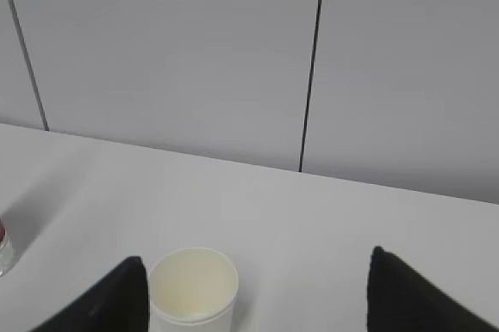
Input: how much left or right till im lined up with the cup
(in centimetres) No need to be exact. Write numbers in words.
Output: Left six centimetres
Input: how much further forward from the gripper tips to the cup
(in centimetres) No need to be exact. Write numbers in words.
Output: Twenty-three centimetres
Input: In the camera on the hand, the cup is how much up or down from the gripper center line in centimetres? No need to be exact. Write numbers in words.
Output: Down twenty centimetres
